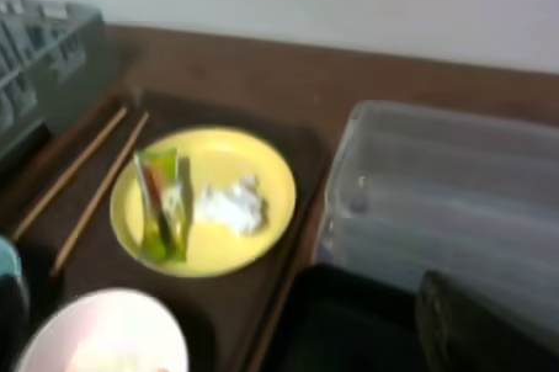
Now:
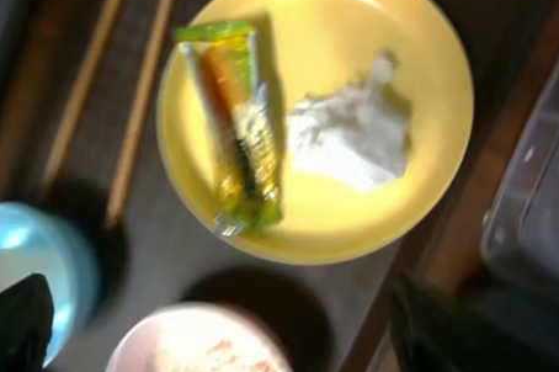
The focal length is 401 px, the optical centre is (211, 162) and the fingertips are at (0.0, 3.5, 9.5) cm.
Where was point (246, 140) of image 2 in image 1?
[167, 210]
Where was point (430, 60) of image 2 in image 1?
[276, 179]
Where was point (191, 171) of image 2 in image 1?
[126, 232]
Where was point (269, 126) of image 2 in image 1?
[182, 206]
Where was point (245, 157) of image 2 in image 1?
[165, 219]
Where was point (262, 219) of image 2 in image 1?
[172, 255]
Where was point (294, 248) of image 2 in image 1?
[193, 270]
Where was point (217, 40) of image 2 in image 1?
[157, 159]
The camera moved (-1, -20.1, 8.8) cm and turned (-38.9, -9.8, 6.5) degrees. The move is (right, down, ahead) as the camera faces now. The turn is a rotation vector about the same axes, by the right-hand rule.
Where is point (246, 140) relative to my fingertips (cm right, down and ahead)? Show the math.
Same point in image 1: (167, 210)
Lens distortion: small
Without the rotation = (167, 210) rotated by (38.9, 9.8, -6.5) degrees = (226, -87)
Shift in y = -87 - 140 = -227 px
Pixels from centre = -87 - 162 = -249 px
Depth = (focal length * move down - pixels from centre * move ahead) / shift = (401 * (-20.1) - (-249) * 8.8) / (-227) = (-8060.1 - (-2191.2)) / (-227) = -5868.9 / (-227) = 25.9 cm
Right of the camera = (x - centre x) * depth / focal length = (246 - 211) * 25.9 / 401 = 2.3 cm
Down from the camera = (y - centre y) * depth / focal length = (140 - 162) * 25.9 / 401 = -1.4 cm
From the fingertips = (right, down, depth) - fingertips = (2.3, -1.4, 25.9) - (0.0, 3.5, 9.5) = (2.3, -4.9, 16.4) cm
Between the fingers? no
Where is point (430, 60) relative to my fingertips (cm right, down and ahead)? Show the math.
Same point in image 1: (276, 179)
Lens distortion: small
Without the rotation = (276, 179) rotated by (38.9, 9.8, -6.5) degrees = (362, -159)
Shift in y = -159 - 60 = -219 px
Pixels from centre = -159 - 162 = -321 px
Depth = (focal length * move down - pixels from centre * move ahead) / shift = (401 * (-20.1) - (-321) * 8.8) / (-219) = (-8060.1 - (-2824.8)) / (-219) = -5235.3 / (-219) = 23.9 cm
Right of the camera = (x - centre x) * depth / focal length = (430 - 211) * 23.9 / 401 = 13.1 cm
Down from the camera = (y - centre y) * depth / focal length = (60 - 162) * 23.9 / 401 = -6.1 cm
From the fingertips = (right, down, depth) - fingertips = (13.1, -6.1, 23.9) - (0.0, 3.5, 9.5) = (13.1, -9.6, 14.4) cm
Between the fingers? no
